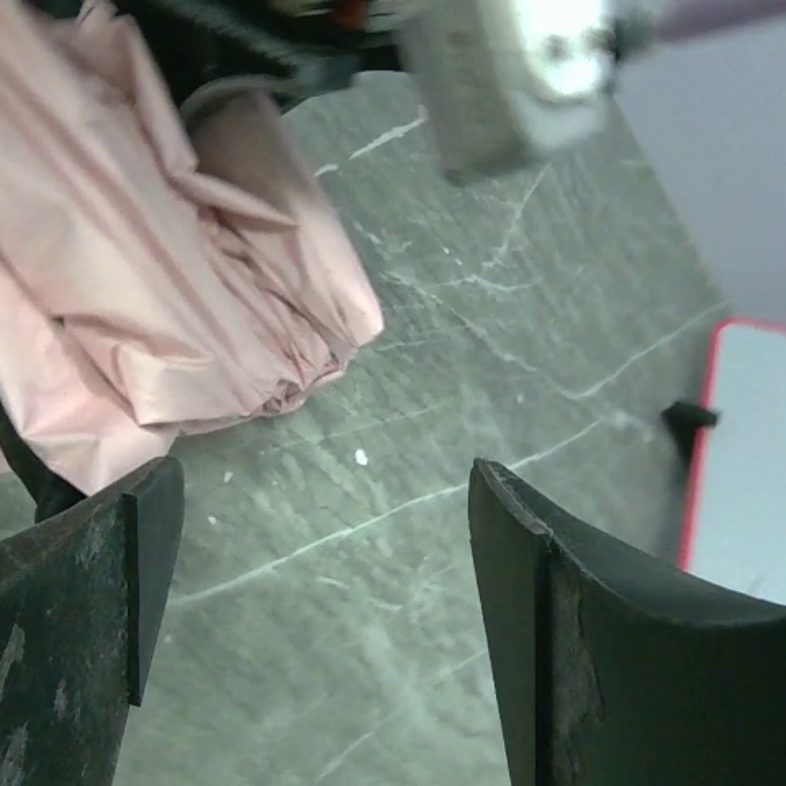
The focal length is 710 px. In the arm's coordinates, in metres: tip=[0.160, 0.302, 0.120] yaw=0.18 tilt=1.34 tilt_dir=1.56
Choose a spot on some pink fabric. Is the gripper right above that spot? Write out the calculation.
Pink fabric: at (143, 261)
Spot straight below the gripper: (122, 553)
Gap right in the image: about -0.027 m (measured in the arm's xy plane; from this camera angle, the point appears right of the landing spot)
Gap up in the image: about 0.069 m
Image right, in the arm's axes = (cos(yaw), sin(yaw)) = (cos(0.18), sin(0.18)) = (0.984, 0.179)
Image up, in the arm's axes = (-sin(yaw), cos(yaw)) = (-0.179, 0.984)
Move = gap right * image right + gap up * image up = -0.027 * (0.984, 0.179) + 0.069 * (-0.179, 0.984) = (-0.039, 0.063) m
Goal = tip + move = (0.160, 0.302) + (-0.039, 0.063) = (0.121, 0.365) m
Length of the move = sqrt((-0.039)^2 + 0.063^2) = 0.074 m
Lined up (within 0.02 m)? 0.074 >= 0.02, so no
